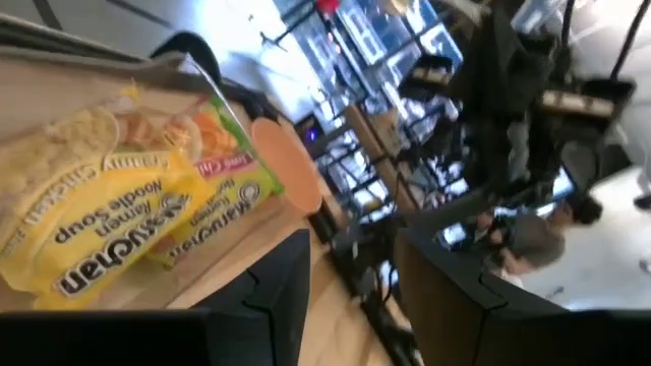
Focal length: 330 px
Relative to the camera, the yellow noodle packet at <100, 189> sits at a depth of 199 mm.
The side of the gripper that the yellow noodle packet at <100, 189> is on is the left.
